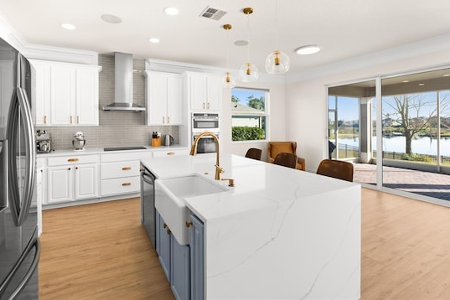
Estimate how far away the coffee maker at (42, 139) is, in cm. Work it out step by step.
Edges: (42, 129), (44, 153)
Real span: about 38.8 cm
Span in pixels = sqrt((44 - 42)^2 + (153 - 129)^2) = 24 px
Focal length: about 240 px
Depth = focal length * real span / span in pixels = 240 * 38.8 / 24 = 388.0 cm
